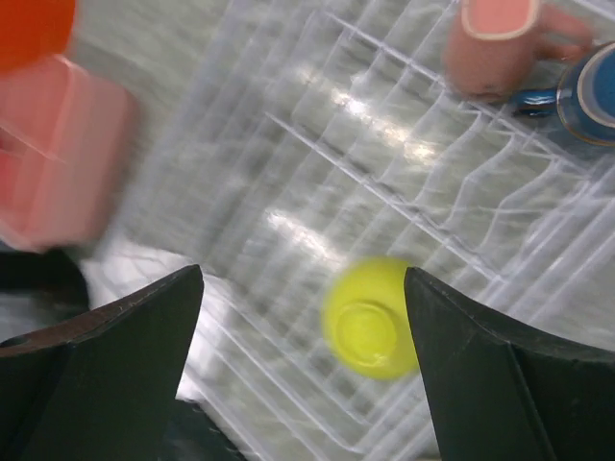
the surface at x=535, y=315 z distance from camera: 32.0 centimeters
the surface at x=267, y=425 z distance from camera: 43.8 centimeters
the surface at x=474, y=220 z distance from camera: 33.7 centimeters
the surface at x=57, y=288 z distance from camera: 54.4 centimeters
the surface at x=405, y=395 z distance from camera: 36.9 centimeters
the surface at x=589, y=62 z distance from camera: 21.9 centimeters
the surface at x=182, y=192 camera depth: 47.9 centimeters
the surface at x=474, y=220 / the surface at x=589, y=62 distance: 15.0 centimeters
